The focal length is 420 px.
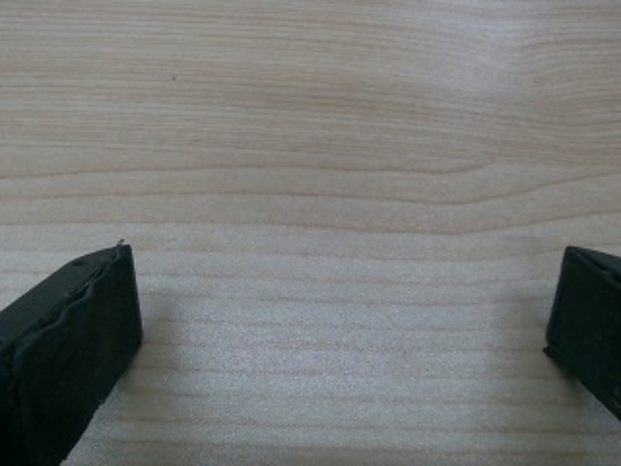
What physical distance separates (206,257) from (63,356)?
0.156 ft

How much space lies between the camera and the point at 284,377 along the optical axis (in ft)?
0.311

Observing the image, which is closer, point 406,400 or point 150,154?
point 406,400

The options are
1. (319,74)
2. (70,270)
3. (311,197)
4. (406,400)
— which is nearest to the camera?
(70,270)

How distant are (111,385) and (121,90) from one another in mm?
95

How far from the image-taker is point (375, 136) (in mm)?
125

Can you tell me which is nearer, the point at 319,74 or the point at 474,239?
the point at 474,239

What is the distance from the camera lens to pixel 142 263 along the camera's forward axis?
0.106m

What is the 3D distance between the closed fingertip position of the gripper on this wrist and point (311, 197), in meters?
0.020

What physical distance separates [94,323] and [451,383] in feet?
0.246

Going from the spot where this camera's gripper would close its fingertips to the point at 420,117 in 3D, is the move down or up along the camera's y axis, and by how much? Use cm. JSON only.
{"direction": "up", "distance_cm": 4.4}

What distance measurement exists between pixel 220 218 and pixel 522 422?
8.6 centimetres

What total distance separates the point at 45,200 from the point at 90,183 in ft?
0.041

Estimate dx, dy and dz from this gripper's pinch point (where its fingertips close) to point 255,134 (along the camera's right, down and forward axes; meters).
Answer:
(-0.024, -0.038, 0.012)

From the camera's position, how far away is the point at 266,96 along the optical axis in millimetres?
131

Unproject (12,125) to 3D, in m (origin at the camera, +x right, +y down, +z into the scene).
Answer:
(-0.090, -0.032, 0.125)

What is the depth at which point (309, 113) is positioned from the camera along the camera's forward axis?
0.129 metres

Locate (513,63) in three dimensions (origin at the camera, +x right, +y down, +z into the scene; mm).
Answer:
(67, -56, 140)

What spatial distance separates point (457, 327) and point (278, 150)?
0.068 metres

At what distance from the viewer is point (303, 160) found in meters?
0.121

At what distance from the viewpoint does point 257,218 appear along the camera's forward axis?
112 mm

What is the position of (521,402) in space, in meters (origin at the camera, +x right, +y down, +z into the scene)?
(0.047, 0.038, 0.094)

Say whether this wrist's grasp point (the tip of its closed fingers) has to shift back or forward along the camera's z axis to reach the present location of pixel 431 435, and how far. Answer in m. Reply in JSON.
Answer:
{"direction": "back", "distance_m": 0.022}

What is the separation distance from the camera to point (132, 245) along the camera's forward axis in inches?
4.27

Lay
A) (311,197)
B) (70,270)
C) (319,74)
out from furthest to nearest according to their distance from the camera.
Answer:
(319,74) → (311,197) → (70,270)

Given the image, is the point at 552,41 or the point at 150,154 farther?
the point at 552,41

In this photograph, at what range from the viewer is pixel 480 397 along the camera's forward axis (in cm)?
9.4
